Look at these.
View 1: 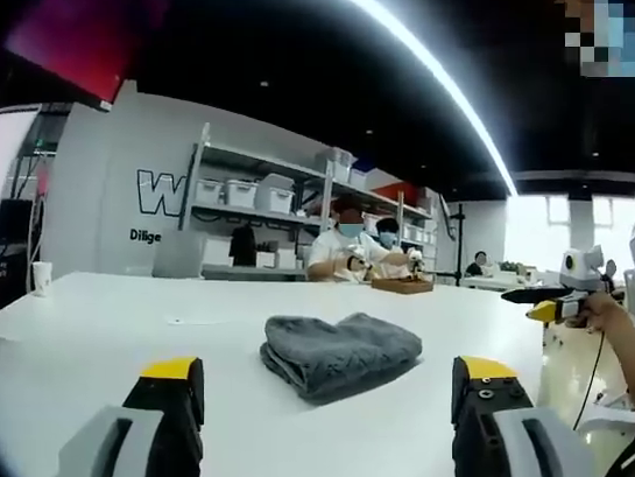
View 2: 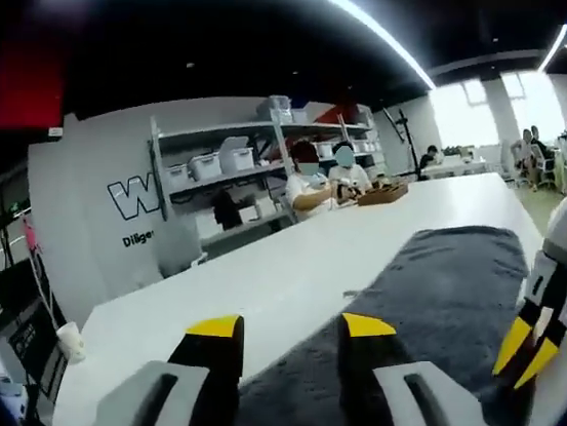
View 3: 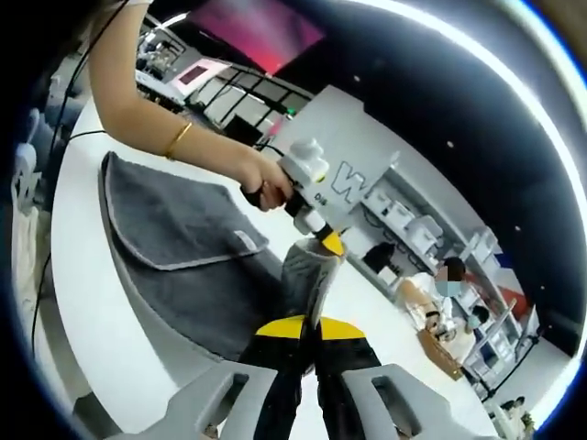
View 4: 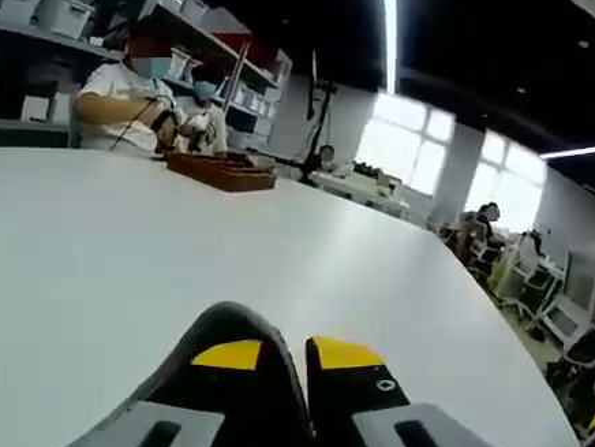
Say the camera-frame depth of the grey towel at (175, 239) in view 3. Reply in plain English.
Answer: The camera depth at the grey towel at (175, 239) in view 3 is 0.21 metres.
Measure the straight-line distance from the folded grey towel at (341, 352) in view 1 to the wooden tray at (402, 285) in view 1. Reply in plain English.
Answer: Taking depth into account, the folded grey towel at (341, 352) in view 1 and the wooden tray at (402, 285) in view 1 are 1.02 metres apart.
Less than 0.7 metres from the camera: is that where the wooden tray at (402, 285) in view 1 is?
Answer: no
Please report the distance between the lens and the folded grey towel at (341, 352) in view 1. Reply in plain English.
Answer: From the lens, the folded grey towel at (341, 352) in view 1 is about 0.30 metres away.
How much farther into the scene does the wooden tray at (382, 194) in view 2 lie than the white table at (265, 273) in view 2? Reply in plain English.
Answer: Relative to the white table at (265, 273) in view 2, the wooden tray at (382, 194) in view 2 is further back by 0.56 metres.
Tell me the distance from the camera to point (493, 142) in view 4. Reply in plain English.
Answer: Point (493, 142) in view 4 has a depth from the camera of 4.67 metres.
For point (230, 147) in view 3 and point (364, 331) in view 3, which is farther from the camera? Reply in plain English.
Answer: Comparing point (364, 331) in view 3 and point (230, 147) in view 3, the more distant object is point (364, 331) in view 3.
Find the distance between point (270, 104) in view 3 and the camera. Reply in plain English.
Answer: Seen from the camera, point (270, 104) in view 3 lies at a depth of 3.54 metres.
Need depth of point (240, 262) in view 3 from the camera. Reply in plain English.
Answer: Point (240, 262) in view 3 appears at a camera distance of 0.30 metres.
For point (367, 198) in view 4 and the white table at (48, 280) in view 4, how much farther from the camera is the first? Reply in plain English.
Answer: The depth of point (367, 198) in view 4 exceeds that of the white table at (48, 280) in view 4 by 2.46 metres.
